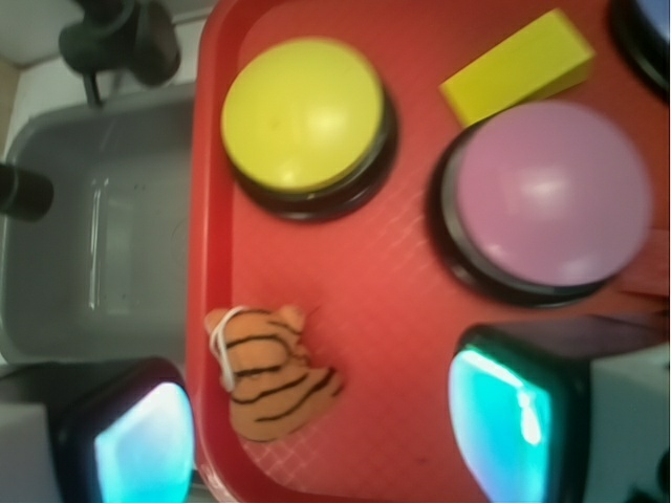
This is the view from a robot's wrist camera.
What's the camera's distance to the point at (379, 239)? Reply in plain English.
Approximately 16.4 centimetres.

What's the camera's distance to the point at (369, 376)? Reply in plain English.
Approximately 15.7 centimetres.

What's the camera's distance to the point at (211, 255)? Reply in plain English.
Approximately 16.5 centimetres.

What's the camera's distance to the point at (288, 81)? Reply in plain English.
Approximately 14.3 centimetres.

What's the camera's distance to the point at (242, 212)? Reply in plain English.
Approximately 17.9 centimetres.

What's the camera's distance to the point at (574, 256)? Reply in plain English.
Approximately 11.5 centimetres.

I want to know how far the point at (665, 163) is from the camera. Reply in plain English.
About 14.3 centimetres from the camera.

